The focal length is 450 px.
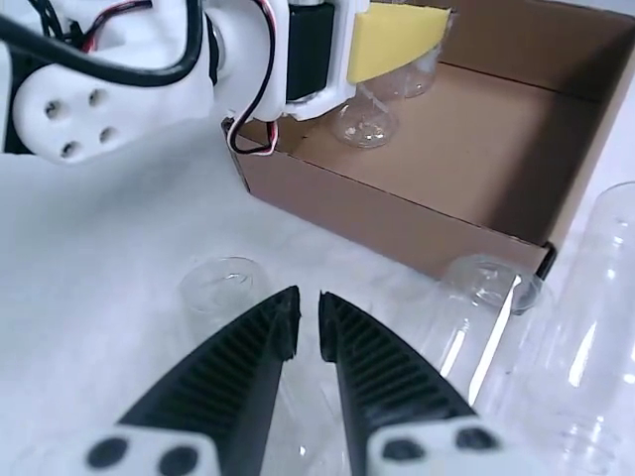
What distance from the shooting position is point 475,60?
277 mm

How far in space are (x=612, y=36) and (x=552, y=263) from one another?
5.41 inches

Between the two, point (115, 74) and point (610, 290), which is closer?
point (115, 74)

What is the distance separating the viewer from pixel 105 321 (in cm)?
21.5

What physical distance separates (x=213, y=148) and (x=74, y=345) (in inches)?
5.29

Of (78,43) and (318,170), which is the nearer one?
(78,43)

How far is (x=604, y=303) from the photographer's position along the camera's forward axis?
0.199 metres

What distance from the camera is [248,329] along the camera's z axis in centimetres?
11.2

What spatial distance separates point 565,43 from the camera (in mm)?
239

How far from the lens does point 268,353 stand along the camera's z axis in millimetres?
106

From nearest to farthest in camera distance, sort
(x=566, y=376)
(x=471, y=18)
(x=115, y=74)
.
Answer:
(x=115, y=74) < (x=566, y=376) < (x=471, y=18)

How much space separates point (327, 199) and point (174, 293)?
90 mm

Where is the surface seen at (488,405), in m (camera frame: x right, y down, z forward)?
(0.064, 0.066, 0.179)

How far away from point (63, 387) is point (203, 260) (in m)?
0.083

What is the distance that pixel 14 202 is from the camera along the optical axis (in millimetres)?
265

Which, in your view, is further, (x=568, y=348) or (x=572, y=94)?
(x=572, y=94)

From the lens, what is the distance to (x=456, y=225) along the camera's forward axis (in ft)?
0.545

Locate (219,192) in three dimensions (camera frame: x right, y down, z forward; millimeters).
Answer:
(-61, -26, 255)

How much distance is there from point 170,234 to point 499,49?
21.5cm

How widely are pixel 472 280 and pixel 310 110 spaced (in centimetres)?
9.5

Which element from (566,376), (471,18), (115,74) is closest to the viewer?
(115,74)

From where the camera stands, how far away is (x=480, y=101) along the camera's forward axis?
0.893 ft

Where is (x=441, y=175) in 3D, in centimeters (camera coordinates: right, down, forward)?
(6.2, -3.5, 24.4)
